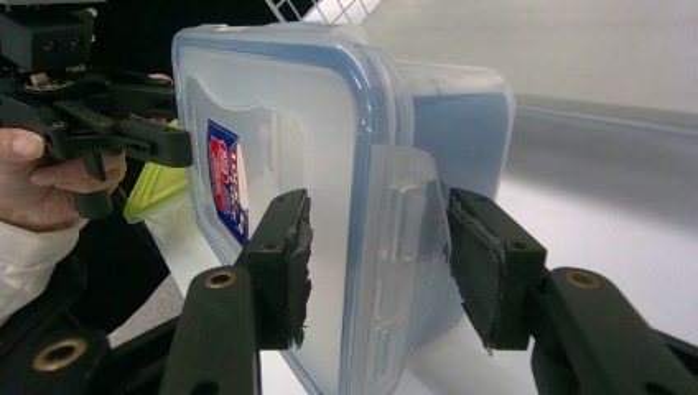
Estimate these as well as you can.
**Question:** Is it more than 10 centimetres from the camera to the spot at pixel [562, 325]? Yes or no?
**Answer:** No

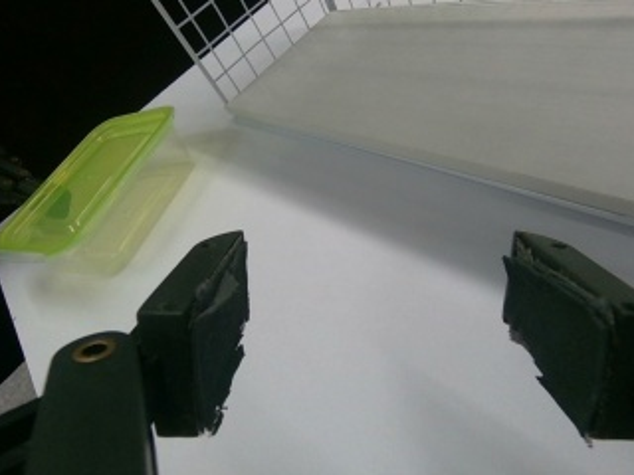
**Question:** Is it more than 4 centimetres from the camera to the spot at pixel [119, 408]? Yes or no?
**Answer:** Yes

